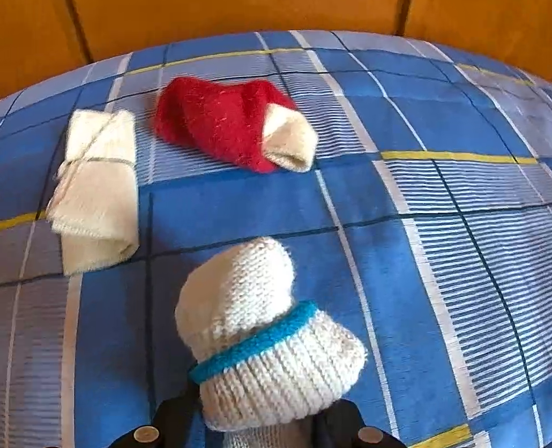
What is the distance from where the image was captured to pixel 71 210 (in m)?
0.126

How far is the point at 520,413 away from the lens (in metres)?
0.104

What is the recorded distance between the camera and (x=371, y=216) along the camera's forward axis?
0.554 feet

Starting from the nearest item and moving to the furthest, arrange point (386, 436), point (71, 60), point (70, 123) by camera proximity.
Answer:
point (386, 436)
point (70, 123)
point (71, 60)

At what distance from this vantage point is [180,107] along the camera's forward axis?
184mm

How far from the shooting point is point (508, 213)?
0.589 feet

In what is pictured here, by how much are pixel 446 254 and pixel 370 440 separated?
11.8 cm

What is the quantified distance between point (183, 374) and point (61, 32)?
0.385 m

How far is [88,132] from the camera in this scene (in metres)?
0.173

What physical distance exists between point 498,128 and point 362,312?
0.229m

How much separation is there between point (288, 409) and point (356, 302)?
70mm

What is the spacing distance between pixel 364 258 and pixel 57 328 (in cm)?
15.2

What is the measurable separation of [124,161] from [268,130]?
0.082 metres

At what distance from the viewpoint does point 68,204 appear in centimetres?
12.7

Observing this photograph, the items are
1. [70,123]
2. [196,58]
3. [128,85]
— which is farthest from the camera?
[196,58]

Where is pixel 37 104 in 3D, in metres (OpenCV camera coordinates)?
(-0.228, -0.132, 0.249)

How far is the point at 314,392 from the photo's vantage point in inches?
3.17

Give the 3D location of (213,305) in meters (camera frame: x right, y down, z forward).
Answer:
(-0.017, 0.022, 0.088)

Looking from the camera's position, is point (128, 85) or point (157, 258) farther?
point (128, 85)

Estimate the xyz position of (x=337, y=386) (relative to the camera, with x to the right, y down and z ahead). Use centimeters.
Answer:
(1.8, 4.4, 8.2)

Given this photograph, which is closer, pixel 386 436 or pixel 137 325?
pixel 386 436

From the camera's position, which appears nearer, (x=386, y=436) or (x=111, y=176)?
(x=386, y=436)

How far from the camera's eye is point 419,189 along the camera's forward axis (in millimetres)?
184
